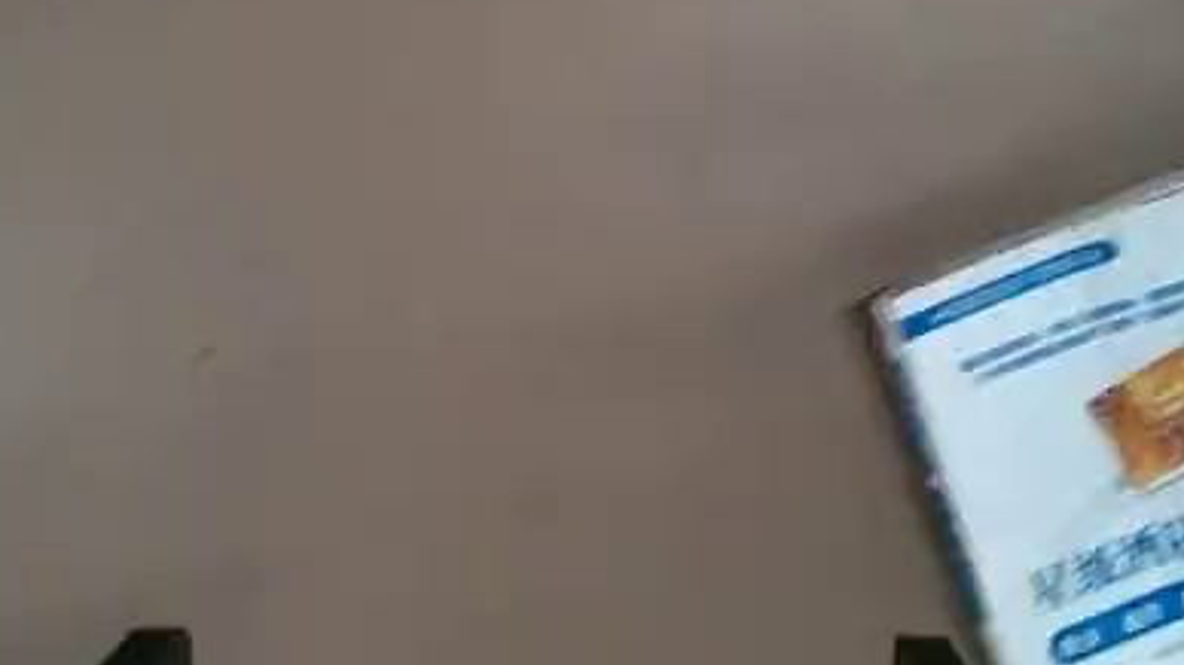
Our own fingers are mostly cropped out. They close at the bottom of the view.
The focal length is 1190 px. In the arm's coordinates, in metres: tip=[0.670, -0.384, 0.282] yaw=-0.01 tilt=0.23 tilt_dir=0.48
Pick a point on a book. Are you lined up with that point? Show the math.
Book: at (1145, 401)
Where the gripper would land: (450, 390)
Gap right in the image: about 0.256 m
Gap up in the image: about -0.007 m
Image right, in the arm's axes = (cos(yaw), sin(yaw)) = (cos(-0.01), sin(-0.01)) = (1.000, -0.010)
Image up, in the arm's axes = (-sin(yaw), cos(yaw)) = (0.010, 1.000)
Move = gap right * image right + gap up * image up = 0.256 * (1.000, -0.010) + (-0.007) * (0.010, 1.000) = (0.256, -0.010) m
Goal = tip + move = (0.670, -0.384) + (0.256, -0.010) = (0.926, -0.394) m
Distance to move = sqrt(0.256^2 + (-0.010)^2) = 0.256 m
Lined up (within 0.02 m)? 0.256 >= 0.02, so no
